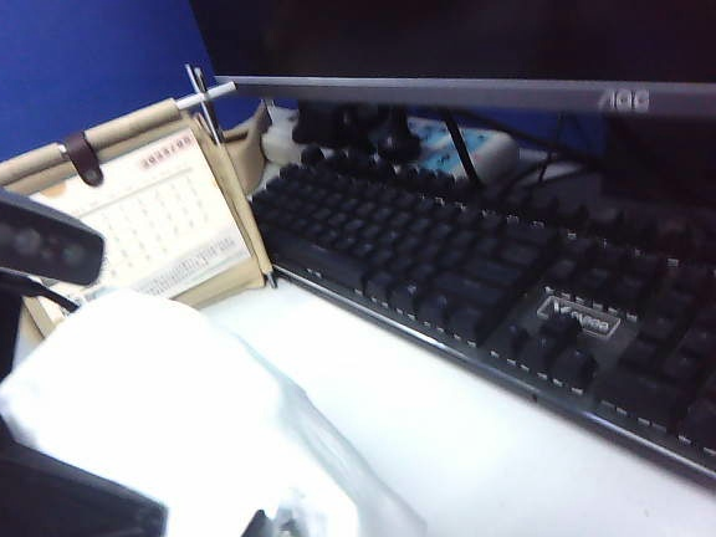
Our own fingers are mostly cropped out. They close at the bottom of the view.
1. which way to nudge the arm for the monitor, left or right
Right.
2. How far the fingers are from the keyboard located at <571, 298>?
279 millimetres.
3. In the camera on the hand, the monitor is how much up or down from the gripper center line?
Up by 37 millimetres.
4. If the gripper moves 400 millimetres in the direction it points, is it still short of the monitor, or not?
No.
